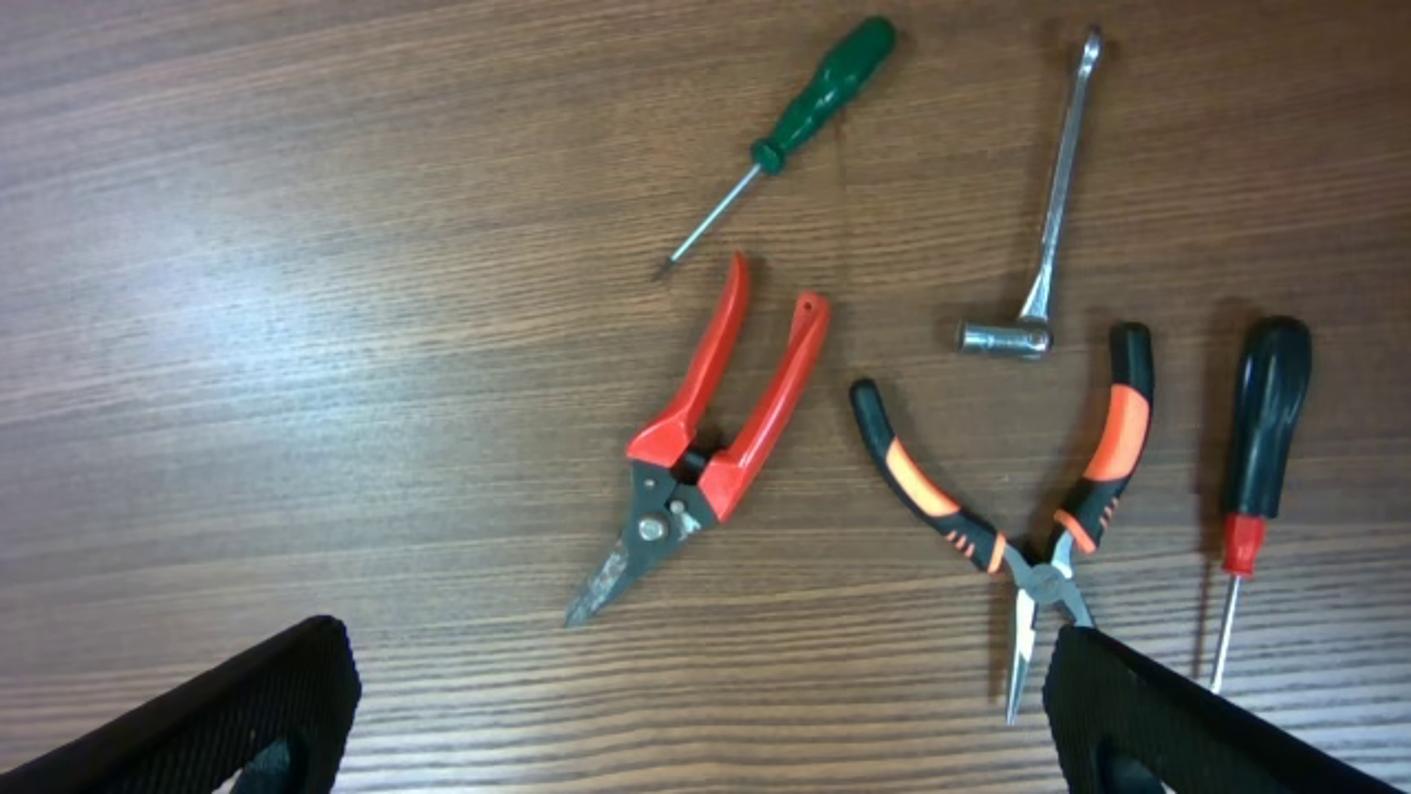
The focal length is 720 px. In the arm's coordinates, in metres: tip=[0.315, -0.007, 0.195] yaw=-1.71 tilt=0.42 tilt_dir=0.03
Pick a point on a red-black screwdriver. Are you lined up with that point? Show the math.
Red-black screwdriver: pixel (1275, 367)
Where the gripper would land: (736, 476)
Offset right in the image: about 0.200 m
Offset up in the image: about 0.045 m
Image right, in the arm's axes = (cos(yaw), sin(yaw)) = (cos(-1.71), sin(-1.71)) = (-0.139, -0.990)
Image up, in the arm's axes = (-sin(yaw), cos(yaw)) = (0.990, -0.139)
Move = offset right * image right + offset up * image up = 0.200 * (-0.139, -0.990) + 0.045 * (0.990, -0.139) = (0.017, -0.204) m
Goal = tip + move = (0.315, -0.007) + (0.017, -0.204) = (0.332, -0.211) m
Length of the move = sqrt(0.017^2 + (-0.204)^2) = 0.205 m
Lined up (within 0.02 m)? 0.205 >= 0.02, so no
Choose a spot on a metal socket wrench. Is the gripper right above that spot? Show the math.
Metal socket wrench: pixel (1021, 340)
Where the gripper would land: (736, 476)
Offset right in the image: about 0.110 m
Offset up in the image: about 0.055 m
Image right, in the arm's axes = (cos(yaw), sin(yaw)) = (cos(-1.71), sin(-1.71)) = (-0.139, -0.990)
Image up, in the arm's axes = (-sin(yaw), cos(yaw)) = (0.990, -0.139)
Move = offset right * image right + offset up * image up = 0.110 * (-0.139, -0.990) + 0.055 * (0.990, -0.139) = (0.039, -0.117) m
Goal = tip + move = (0.315, -0.007) + (0.039, -0.117) = (0.354, -0.124) m
Length of the move = sqrt(0.039^2 + (-0.117)^2) = 0.123 m
Lined up (within 0.02 m)? 0.123 >= 0.02, so no
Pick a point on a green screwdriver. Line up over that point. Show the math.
Green screwdriver: pixel (860, 54)
Where the gripper would land: (736, 476)
Offset right in the image: about 0.047 m
Offset up in the image: about 0.167 m
Image right, in the arm's axes = (cos(yaw), sin(yaw)) = (cos(-1.71), sin(-1.71)) = (-0.139, -0.990)
Image up, in the arm's axes = (-sin(yaw), cos(yaw)) = (0.990, -0.139)
Move = offset right * image right + offset up * image up = 0.047 * (-0.139, -0.990) + 0.167 * (0.990, -0.139) = (0.159, -0.070) m
Goal = tip + move = (0.315, -0.007) + (0.159, -0.070) = (0.474, -0.077) m
Length of the move = sqrt(0.159^2 + (-0.070)^2) = 0.174 m
Lined up before the move (within 0.02 m)? 0.174 >= 0.02, so no
